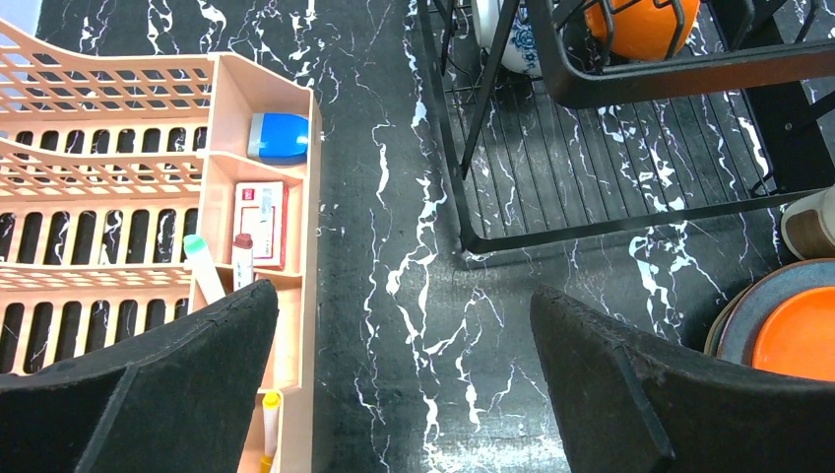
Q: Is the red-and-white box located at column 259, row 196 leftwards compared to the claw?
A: Yes.
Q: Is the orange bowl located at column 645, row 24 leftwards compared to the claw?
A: No.
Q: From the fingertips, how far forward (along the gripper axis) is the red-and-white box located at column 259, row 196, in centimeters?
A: 16.1 centimeters.
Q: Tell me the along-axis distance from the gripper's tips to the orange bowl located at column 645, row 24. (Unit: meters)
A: 0.271 meters.
